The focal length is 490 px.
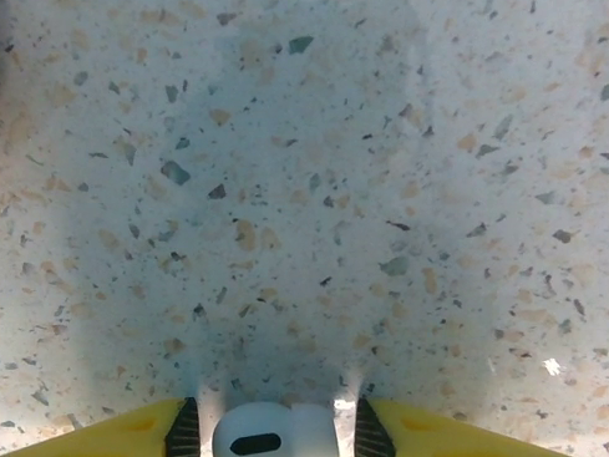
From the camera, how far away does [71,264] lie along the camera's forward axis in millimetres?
85

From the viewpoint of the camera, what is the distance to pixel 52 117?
0.08 m

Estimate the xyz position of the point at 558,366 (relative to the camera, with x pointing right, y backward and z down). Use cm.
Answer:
(4.5, -8.9, 2.5)

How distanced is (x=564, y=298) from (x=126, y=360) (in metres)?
0.08

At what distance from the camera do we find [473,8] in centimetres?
7.4

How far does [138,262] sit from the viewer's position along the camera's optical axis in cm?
8.4

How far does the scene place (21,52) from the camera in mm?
75

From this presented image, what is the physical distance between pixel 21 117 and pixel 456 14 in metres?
0.07

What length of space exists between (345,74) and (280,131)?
0.01 m

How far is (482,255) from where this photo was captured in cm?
8.4

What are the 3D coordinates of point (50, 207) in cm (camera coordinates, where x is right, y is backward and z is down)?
(-4.4, -8.2, -0.4)

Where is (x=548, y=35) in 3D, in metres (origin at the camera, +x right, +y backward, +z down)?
(0.036, -0.075, -0.028)

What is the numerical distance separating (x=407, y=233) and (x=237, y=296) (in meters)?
0.03

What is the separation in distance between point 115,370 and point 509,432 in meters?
0.08

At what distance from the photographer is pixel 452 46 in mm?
75

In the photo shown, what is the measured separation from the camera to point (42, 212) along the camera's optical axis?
0.269 ft

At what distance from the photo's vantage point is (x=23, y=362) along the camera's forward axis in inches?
3.55
